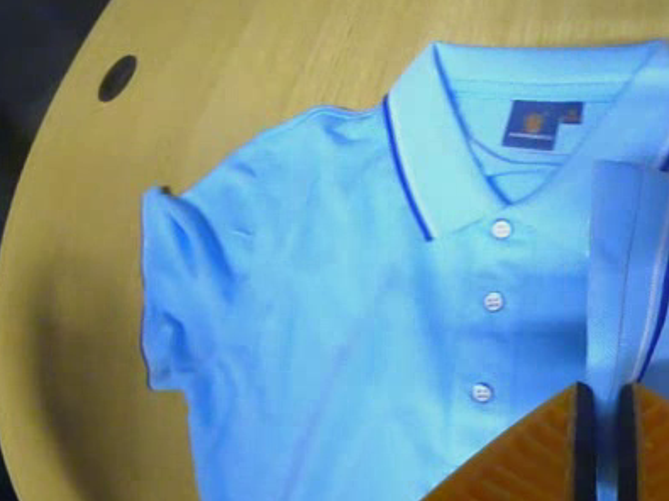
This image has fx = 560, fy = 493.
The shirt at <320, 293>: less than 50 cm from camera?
yes
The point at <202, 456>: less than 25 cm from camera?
no
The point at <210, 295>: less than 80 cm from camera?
yes
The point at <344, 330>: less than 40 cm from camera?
yes
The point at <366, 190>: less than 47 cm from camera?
yes
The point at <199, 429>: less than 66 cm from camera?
yes
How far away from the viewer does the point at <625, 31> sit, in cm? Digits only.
24.6
